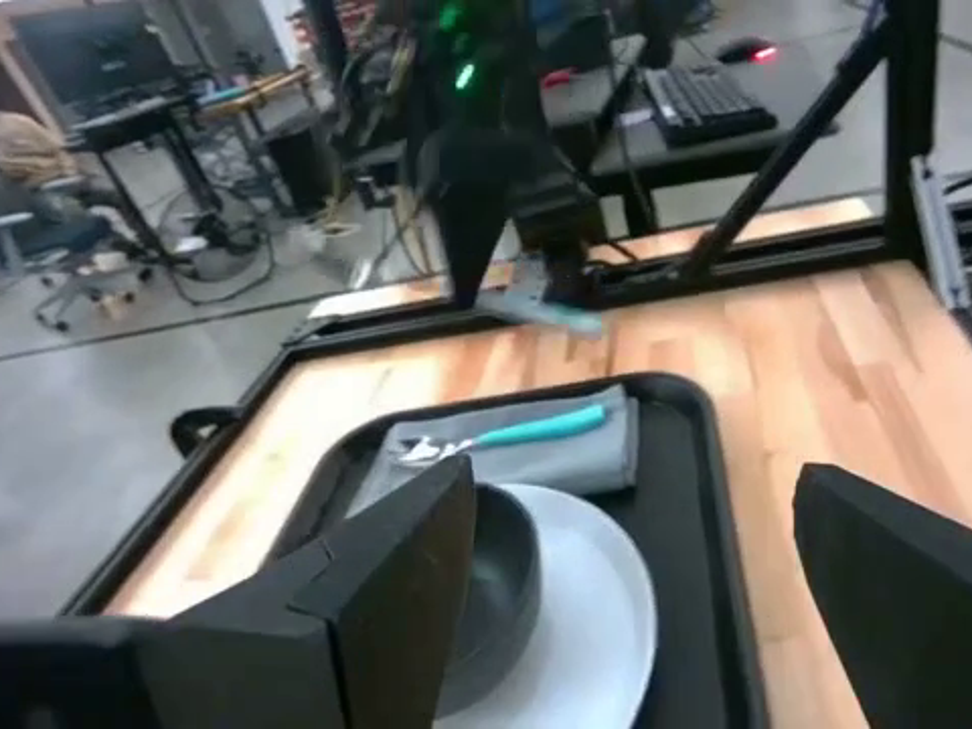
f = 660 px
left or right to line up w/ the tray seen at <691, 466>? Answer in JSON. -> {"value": "right"}
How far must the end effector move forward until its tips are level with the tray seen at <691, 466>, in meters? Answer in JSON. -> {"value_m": 0.34}
